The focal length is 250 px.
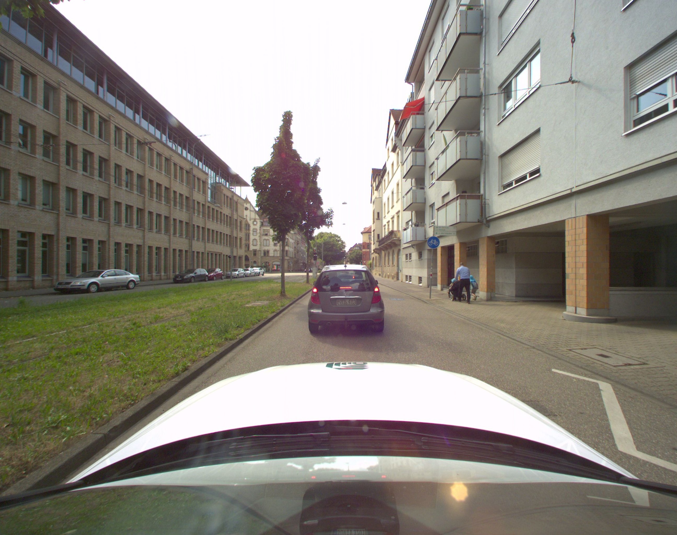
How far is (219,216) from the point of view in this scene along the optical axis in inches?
1628

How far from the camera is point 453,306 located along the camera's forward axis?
10.1 meters

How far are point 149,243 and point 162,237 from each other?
6.58 feet

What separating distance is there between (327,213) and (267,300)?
11.1m

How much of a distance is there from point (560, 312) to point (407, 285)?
1374 centimetres

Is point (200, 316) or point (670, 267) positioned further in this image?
point (670, 267)

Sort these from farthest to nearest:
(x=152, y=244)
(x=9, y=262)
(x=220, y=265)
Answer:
(x=220, y=265) → (x=152, y=244) → (x=9, y=262)

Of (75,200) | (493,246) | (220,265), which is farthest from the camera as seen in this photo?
(220,265)

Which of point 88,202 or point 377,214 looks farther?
point 377,214

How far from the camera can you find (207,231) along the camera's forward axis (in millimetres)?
37552

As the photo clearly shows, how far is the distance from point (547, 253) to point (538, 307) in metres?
3.98

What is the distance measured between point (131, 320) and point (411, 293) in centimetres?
1258

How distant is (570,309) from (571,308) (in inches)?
2.0

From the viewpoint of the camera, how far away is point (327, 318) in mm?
5588

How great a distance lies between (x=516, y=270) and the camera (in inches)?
442

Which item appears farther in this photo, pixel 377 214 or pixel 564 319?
pixel 377 214

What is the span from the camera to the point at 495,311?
8.53 m

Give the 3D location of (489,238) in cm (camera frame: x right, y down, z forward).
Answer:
(644, -118, 1116)

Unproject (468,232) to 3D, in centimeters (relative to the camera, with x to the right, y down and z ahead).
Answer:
(631, -167, 1277)

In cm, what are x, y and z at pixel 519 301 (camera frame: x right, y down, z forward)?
(704, 140, 1010)

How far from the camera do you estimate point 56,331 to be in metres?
5.81

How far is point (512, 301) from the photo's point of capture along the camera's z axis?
406 inches

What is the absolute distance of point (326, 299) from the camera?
5600mm
